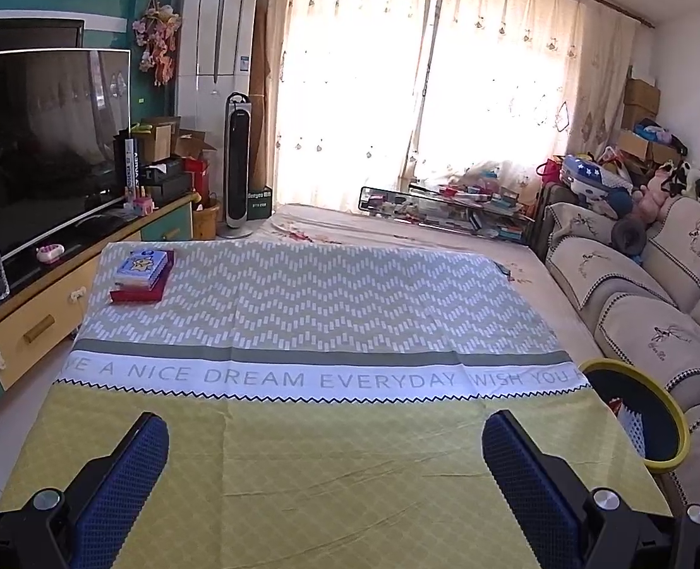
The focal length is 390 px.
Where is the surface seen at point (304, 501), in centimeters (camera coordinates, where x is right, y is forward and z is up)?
(-3.0, 24.3, -15.2)

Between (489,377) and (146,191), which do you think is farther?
(146,191)

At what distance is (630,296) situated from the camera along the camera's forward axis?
4.424 ft

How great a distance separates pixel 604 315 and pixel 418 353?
4.771 feet

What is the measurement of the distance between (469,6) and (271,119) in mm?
1759

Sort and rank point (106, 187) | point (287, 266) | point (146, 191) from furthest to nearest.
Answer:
point (146, 191), point (106, 187), point (287, 266)

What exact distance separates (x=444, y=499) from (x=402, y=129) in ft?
9.287

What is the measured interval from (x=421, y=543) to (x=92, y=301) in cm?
45.8

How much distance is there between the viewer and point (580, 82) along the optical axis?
230.4 centimetres

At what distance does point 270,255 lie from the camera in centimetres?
55.4

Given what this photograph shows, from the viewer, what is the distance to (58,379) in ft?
0.965

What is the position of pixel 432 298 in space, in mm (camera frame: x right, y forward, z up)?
(115, 533, -19)

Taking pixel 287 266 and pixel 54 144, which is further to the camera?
pixel 54 144

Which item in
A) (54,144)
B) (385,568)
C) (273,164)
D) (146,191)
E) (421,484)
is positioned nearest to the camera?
(385,568)

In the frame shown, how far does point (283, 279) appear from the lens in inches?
20.64

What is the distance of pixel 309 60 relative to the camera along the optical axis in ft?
8.442

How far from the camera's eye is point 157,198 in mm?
1876

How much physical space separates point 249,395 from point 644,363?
1382mm

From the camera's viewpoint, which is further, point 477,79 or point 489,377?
point 477,79

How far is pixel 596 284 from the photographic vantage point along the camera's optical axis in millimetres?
1563

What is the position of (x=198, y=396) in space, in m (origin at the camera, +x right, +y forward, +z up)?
(-0.134, 0.317, -0.098)

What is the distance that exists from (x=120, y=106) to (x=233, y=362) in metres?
1.976

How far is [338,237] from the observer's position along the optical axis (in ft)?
7.260
